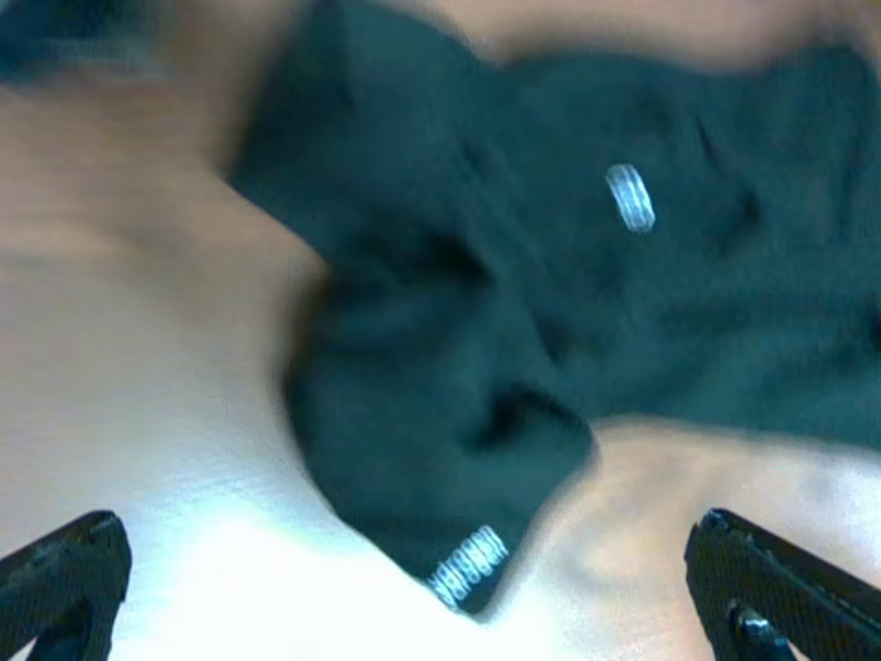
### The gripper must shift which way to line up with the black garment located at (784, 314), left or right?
The black garment located at (784, 314)? right.

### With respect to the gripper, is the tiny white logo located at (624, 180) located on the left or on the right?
Right!

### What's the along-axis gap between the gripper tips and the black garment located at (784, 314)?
28.4 cm or so.

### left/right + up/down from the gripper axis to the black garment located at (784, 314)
The gripper should go 24.5 cm to the right and 8.9 cm down.

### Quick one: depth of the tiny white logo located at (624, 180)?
It's about 35.0 cm away.

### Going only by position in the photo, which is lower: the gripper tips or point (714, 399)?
In the photo, the gripper tips appear lower than point (714, 399).

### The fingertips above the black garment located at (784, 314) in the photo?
No.

